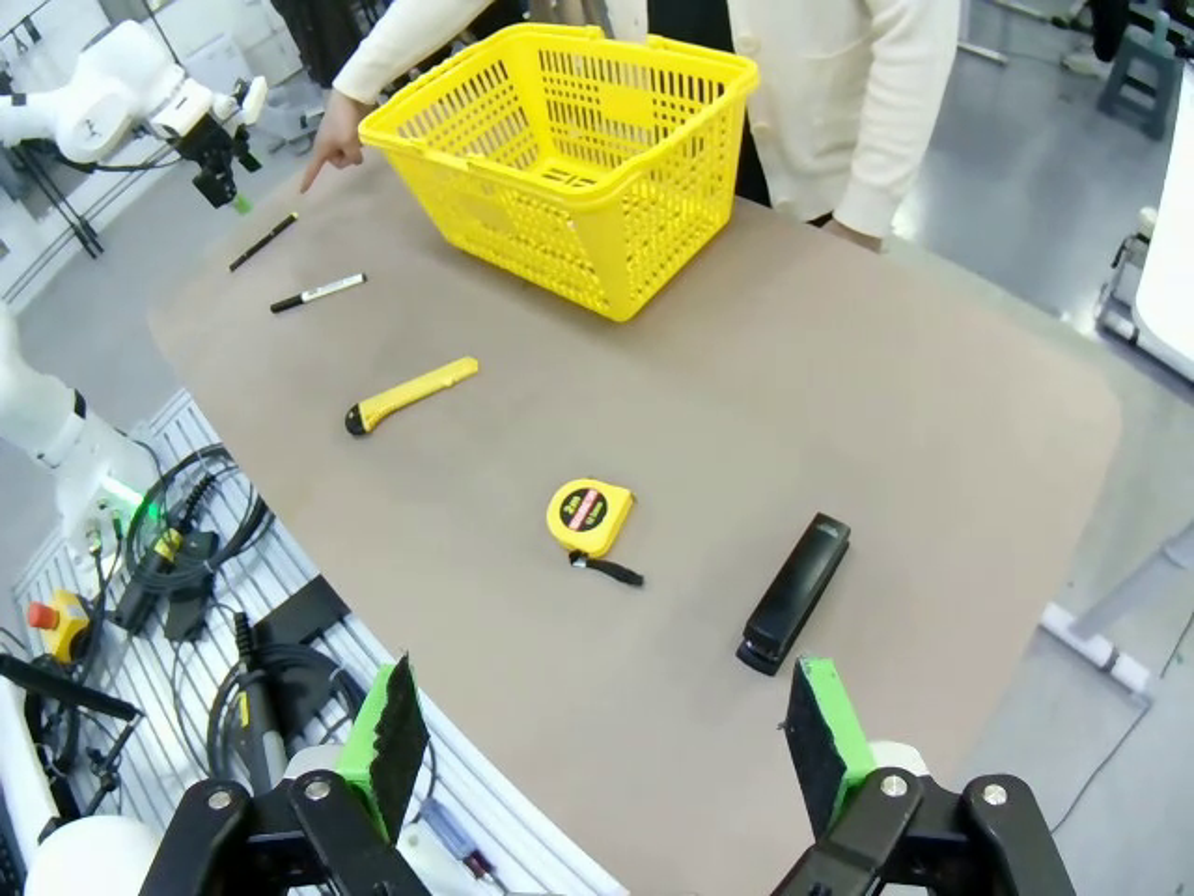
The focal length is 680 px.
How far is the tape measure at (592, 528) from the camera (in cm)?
54.7
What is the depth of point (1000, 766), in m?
1.123
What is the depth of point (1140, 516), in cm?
128.8
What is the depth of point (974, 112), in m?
2.170
